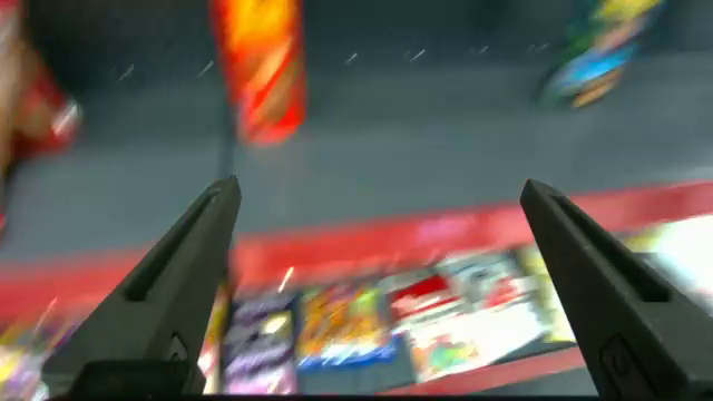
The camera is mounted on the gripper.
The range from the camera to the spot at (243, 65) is 34.2 centimetres.
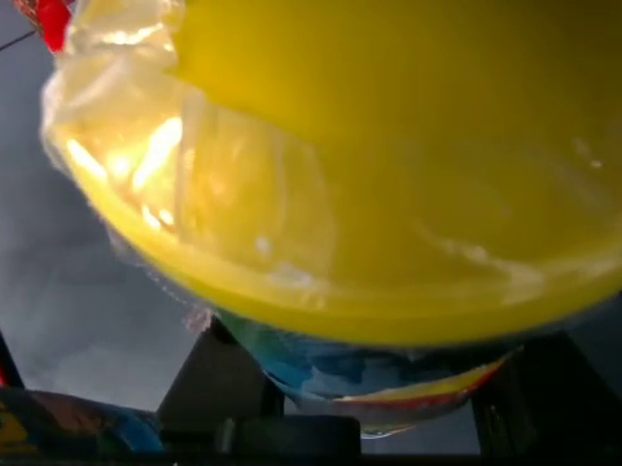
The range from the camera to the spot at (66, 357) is 25.2 centimetres.
